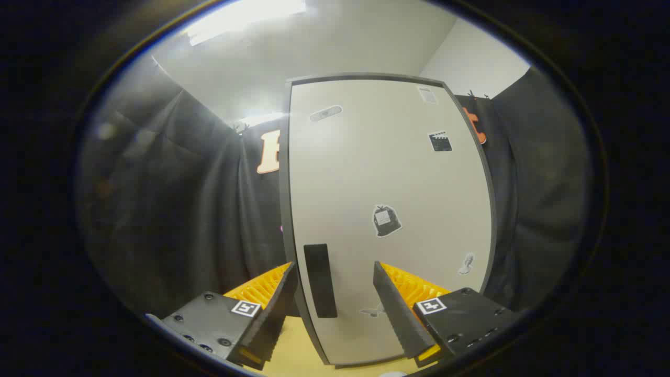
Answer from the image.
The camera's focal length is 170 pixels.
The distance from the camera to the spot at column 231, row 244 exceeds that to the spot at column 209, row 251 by 126 millimetres.
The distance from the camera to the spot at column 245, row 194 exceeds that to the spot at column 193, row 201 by 255 millimetres.
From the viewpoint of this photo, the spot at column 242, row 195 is 792 millimetres away.
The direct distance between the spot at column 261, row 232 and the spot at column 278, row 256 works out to 152 millimetres.
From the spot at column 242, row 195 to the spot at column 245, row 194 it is 23 millimetres.
